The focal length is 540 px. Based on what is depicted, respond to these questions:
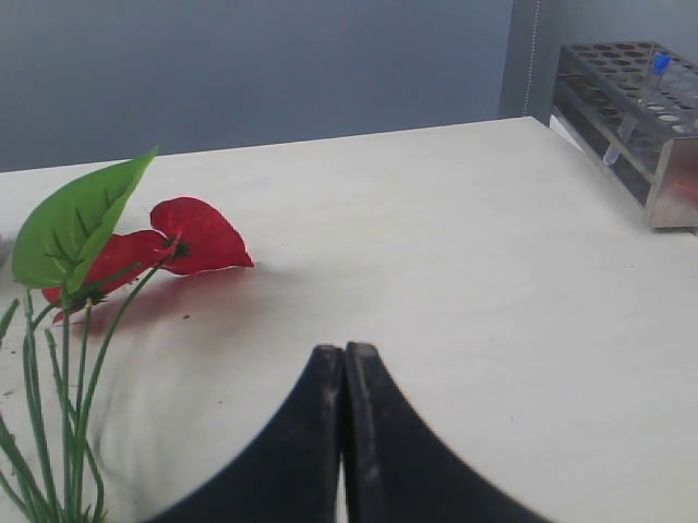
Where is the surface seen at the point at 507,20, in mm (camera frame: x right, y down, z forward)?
(294, -404, 995)

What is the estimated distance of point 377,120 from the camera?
1.036 m

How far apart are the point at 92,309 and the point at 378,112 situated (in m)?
0.717

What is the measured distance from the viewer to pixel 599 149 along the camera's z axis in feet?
1.911

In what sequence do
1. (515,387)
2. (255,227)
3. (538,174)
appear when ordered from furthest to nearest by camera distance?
(538,174) → (255,227) → (515,387)

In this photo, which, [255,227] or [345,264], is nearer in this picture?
[345,264]

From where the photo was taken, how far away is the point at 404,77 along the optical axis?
1006 millimetres

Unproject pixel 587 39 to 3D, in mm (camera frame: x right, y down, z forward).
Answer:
(391, -327, 886)

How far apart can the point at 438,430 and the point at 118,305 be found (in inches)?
10.66

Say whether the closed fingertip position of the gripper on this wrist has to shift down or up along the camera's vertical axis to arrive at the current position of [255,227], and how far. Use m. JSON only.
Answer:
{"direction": "up", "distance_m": 0.044}

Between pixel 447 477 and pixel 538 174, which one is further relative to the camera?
pixel 538 174

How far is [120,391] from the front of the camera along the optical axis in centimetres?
36.1

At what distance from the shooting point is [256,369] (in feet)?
1.213

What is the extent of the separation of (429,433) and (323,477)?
0.067 ft

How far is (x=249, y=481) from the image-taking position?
0.221 ft

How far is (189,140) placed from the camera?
97.7cm

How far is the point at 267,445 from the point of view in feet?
0.252

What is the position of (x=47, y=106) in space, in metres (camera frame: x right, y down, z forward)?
(-0.497, -0.222, 0.900)

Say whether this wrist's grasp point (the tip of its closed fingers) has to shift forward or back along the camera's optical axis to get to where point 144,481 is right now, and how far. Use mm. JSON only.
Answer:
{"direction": "forward", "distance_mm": 184}

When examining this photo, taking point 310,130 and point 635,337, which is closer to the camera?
point 635,337

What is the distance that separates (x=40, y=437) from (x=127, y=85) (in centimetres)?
72.7

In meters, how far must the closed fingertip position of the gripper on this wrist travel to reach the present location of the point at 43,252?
0.242

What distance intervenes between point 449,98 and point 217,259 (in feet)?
2.426

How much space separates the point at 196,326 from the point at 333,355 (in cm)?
32.6

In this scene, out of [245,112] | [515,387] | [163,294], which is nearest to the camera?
[515,387]

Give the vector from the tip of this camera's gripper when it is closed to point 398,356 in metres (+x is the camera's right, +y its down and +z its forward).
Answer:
(0.036, 0.049, 0.253)

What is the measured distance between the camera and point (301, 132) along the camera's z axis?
1015 millimetres
